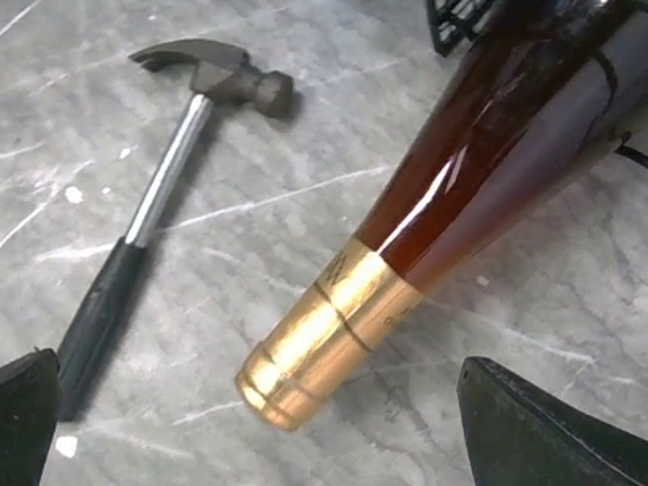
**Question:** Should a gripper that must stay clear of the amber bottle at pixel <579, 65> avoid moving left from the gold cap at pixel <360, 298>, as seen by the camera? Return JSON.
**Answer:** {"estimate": "no"}

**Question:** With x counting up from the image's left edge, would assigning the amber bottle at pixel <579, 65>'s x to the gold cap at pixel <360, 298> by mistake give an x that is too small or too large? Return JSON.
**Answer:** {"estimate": "too large"}

